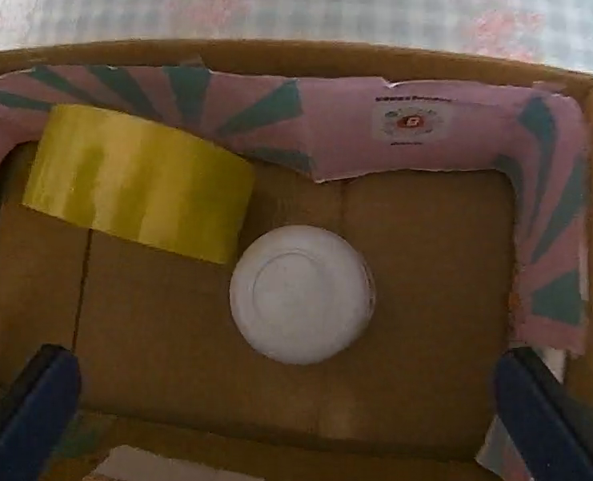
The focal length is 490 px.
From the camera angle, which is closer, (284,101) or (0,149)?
(284,101)

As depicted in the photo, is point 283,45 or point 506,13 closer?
point 283,45

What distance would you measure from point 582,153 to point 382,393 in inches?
5.37

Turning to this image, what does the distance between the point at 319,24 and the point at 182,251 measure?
14.2cm

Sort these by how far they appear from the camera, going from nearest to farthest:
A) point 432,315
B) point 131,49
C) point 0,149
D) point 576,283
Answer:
point 576,283, point 131,49, point 432,315, point 0,149

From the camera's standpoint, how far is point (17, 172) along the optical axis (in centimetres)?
26.2

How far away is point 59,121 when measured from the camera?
0.169 metres

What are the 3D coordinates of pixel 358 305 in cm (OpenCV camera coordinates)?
(2.3, 2.4, 18.1)

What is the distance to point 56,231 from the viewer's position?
0.253 meters

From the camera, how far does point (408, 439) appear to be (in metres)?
0.211

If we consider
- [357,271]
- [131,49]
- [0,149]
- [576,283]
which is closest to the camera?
[576,283]

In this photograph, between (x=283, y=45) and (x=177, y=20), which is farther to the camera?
(x=177, y=20)

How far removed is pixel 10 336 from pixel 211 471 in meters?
0.155

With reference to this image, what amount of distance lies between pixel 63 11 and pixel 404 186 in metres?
0.242

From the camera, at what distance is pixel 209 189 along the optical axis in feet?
0.588

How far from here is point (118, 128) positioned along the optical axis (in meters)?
0.161

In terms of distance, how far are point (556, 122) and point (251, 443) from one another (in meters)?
0.188

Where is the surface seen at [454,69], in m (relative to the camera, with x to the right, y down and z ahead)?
(0.048, -0.051, 0.137)

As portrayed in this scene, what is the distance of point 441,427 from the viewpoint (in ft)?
0.684

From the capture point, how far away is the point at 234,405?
225 millimetres

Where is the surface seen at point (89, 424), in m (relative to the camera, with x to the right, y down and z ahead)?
(-0.100, 0.091, 0.213)

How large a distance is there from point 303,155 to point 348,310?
6.9cm

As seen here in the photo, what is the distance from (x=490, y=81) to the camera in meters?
0.136
